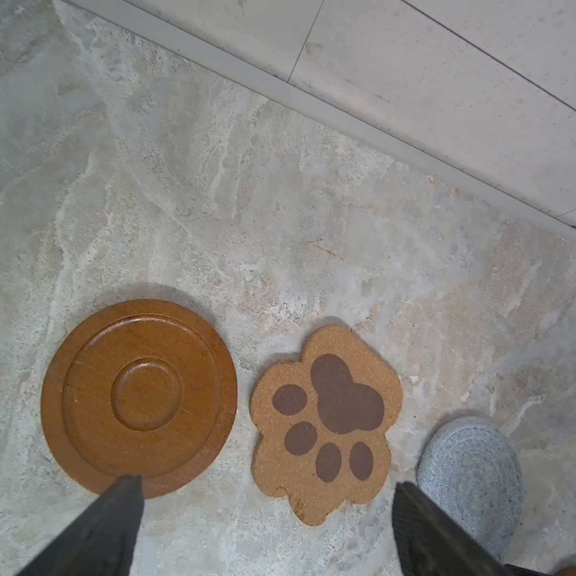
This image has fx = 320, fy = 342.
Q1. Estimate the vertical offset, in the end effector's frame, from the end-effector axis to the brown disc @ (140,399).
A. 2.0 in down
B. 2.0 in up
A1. A

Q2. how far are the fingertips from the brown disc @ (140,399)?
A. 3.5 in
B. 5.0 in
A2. B

